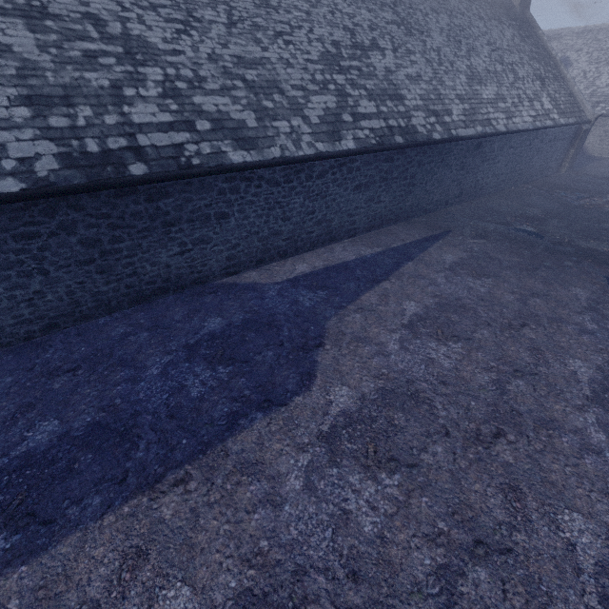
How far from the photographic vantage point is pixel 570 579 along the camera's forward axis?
332 centimetres

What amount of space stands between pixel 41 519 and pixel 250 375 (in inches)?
127

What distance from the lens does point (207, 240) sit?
767 centimetres

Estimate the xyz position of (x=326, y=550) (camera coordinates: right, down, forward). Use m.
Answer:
(0.26, 2.83, 3.51)

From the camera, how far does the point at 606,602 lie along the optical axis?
10.4ft

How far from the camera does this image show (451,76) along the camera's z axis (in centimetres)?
1262

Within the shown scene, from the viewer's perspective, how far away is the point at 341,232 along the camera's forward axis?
10422 mm

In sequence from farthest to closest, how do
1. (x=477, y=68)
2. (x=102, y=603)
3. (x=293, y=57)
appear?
1. (x=477, y=68)
2. (x=293, y=57)
3. (x=102, y=603)

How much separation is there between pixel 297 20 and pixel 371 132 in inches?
171

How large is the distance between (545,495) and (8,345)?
9581mm

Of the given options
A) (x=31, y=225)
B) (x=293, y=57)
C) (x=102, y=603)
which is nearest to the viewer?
(x=102, y=603)

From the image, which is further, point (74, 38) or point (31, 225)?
point (74, 38)

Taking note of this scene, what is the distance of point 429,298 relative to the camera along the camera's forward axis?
25.5ft

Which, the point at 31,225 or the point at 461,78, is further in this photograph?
the point at 461,78

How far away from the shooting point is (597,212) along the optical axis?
524 inches

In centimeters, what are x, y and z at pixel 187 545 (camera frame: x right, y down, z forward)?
(-135, 280, 353)

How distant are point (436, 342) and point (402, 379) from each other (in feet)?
4.63

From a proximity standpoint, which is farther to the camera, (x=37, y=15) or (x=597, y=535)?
(x=37, y=15)

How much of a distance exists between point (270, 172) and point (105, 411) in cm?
635

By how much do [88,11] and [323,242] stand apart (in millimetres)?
7684

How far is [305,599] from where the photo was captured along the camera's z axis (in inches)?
125

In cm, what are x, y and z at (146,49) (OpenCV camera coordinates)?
(-362, -584, 696)

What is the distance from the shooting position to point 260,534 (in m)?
3.63
